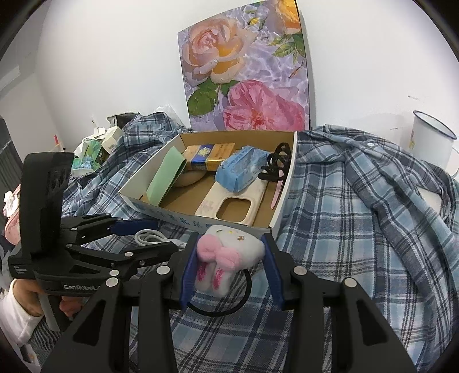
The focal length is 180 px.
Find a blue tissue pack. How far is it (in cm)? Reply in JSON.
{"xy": [241, 169], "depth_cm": 20.4}
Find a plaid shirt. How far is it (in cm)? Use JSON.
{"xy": [357, 218], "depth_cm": 15.7}
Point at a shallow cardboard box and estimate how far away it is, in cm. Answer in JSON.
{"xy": [231, 211], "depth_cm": 20.3}
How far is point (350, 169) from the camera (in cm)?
19.1
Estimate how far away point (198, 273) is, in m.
0.102
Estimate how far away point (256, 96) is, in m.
0.298
